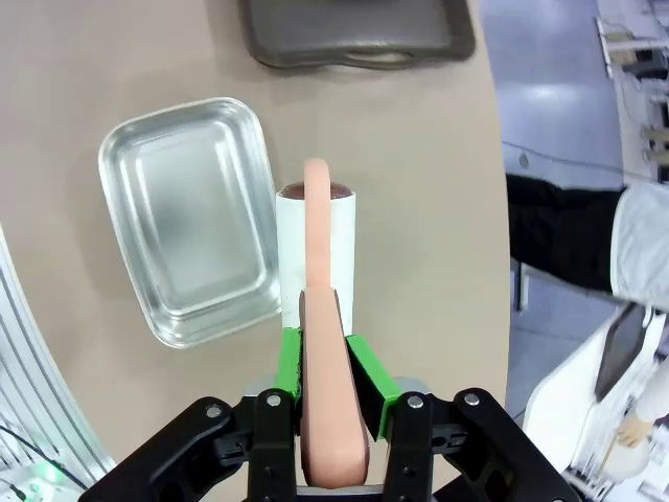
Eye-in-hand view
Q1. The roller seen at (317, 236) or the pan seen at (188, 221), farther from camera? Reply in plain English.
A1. The pan is further away.

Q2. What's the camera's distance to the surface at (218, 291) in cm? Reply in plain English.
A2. Somewhere near 34.6 centimeters.

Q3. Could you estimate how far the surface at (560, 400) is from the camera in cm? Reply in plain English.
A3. Roughly 77.1 centimeters from the viewpoint.

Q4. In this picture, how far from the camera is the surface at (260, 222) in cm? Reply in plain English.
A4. 35.0 centimeters or so.

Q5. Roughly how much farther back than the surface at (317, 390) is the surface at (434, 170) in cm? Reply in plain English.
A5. The gap is 32.2 centimeters.

